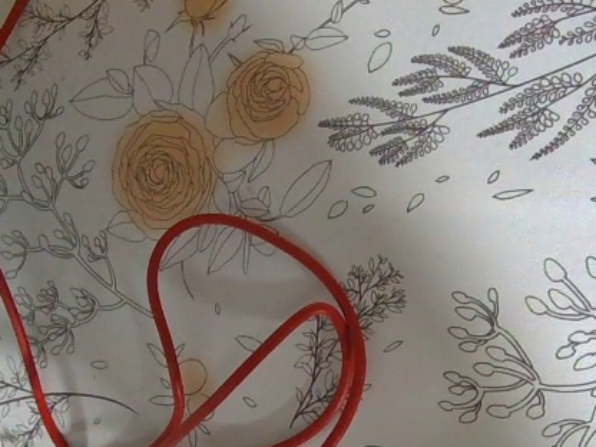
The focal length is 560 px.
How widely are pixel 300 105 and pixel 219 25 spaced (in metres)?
0.037

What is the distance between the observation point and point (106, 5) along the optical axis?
0.619 feet

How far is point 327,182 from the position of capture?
0.519ft

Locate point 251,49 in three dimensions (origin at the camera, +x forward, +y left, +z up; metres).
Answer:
(0.169, 0.014, 0.051)

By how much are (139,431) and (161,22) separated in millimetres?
132

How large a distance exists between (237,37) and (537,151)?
0.299ft

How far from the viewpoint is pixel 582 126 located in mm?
136

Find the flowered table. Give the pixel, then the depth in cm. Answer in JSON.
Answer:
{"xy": [545, 214], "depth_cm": 13.8}

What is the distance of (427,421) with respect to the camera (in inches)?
5.70

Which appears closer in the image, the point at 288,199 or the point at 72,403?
the point at 288,199

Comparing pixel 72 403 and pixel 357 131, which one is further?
pixel 72 403

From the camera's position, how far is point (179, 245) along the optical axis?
6.88 inches

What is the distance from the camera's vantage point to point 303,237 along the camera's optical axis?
160 millimetres

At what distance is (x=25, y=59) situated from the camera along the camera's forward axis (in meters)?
0.201

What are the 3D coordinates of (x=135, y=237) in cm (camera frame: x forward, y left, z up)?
(18.1, 5.3, -0.5)

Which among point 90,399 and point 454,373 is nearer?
point 454,373

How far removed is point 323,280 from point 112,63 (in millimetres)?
101

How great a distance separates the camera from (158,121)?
0.589 ft
